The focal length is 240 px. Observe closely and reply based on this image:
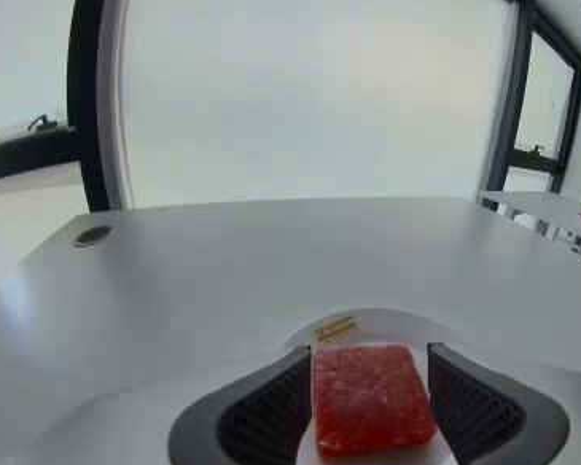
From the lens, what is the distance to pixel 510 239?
31.8 centimetres

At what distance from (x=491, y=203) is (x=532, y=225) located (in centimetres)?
63.9

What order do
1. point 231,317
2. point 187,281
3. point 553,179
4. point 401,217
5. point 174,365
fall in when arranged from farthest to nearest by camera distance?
point 553,179, point 401,217, point 187,281, point 231,317, point 174,365

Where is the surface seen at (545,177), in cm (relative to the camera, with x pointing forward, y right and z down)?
(103.0, 172.6, -40.5)

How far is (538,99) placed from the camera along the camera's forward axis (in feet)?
2.576

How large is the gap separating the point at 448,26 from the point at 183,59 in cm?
100.0

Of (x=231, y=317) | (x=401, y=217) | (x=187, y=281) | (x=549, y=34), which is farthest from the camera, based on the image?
(x=549, y=34)

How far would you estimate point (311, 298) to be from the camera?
0.826 feet

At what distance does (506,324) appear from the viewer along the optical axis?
0.172 meters

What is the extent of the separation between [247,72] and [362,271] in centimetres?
72.8

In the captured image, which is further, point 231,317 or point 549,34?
point 549,34

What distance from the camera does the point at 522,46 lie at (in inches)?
24.21

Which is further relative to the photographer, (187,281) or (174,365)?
(187,281)

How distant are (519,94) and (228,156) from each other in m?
1.363

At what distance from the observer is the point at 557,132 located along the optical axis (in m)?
0.901

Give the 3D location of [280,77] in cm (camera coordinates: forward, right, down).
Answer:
(72.1, -5.7, -49.6)

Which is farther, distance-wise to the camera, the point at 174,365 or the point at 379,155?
the point at 379,155

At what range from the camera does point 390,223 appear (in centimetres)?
40.1

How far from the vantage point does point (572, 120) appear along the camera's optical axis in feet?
2.694

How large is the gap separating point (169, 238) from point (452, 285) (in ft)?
1.354

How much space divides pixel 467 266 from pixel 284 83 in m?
0.759

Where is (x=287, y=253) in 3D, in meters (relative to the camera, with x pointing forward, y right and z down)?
(0.331, -0.005, 0.029)

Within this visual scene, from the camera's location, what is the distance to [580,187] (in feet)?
2.884
